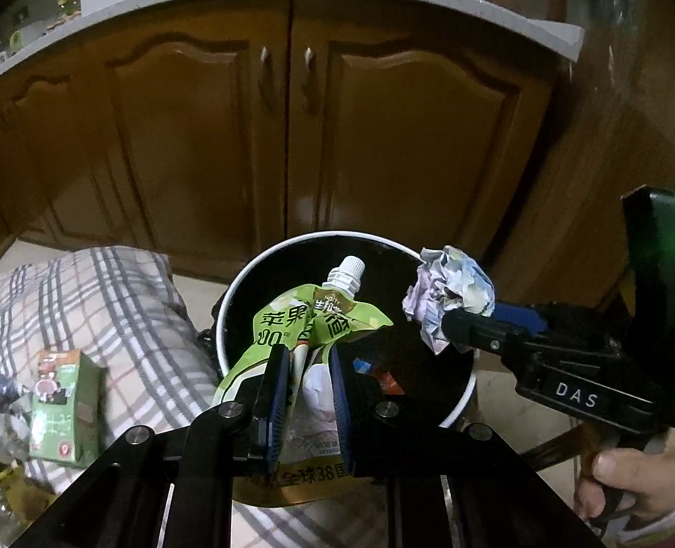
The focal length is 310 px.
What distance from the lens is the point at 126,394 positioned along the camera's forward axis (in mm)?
173

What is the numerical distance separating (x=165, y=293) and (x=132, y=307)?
0.058 metres

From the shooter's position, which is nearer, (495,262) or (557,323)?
(557,323)

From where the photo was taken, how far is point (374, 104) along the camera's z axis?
45.5 cm

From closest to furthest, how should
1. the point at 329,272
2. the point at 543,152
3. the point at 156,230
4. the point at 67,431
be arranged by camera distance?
the point at 67,431 < the point at 329,272 < the point at 543,152 < the point at 156,230

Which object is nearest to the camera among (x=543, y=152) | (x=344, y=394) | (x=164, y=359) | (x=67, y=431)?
(x=344, y=394)

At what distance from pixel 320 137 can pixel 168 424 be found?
49.2 cm

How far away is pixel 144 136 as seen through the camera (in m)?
0.512

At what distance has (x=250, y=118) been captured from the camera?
0.486 metres

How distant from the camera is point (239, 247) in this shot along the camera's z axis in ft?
2.389

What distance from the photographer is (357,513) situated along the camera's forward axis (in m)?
0.151

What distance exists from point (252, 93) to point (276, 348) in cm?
49.1

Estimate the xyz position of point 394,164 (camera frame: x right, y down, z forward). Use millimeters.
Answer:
(107, -199, 533)

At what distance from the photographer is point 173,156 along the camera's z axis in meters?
0.551

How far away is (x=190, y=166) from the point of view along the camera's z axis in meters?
0.567

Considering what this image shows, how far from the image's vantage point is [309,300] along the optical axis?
0.529 ft

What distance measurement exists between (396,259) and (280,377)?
0.702 feet

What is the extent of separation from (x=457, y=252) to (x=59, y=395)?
0.941 ft

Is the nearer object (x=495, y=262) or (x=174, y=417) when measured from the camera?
(x=174, y=417)

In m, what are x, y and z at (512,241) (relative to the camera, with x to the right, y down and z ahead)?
(0.423, -0.077, 0.658)

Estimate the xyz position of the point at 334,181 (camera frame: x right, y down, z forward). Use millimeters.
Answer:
(-3, -176, 573)

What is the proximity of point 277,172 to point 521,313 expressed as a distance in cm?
51.0

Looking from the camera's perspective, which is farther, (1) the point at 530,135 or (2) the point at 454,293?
(1) the point at 530,135
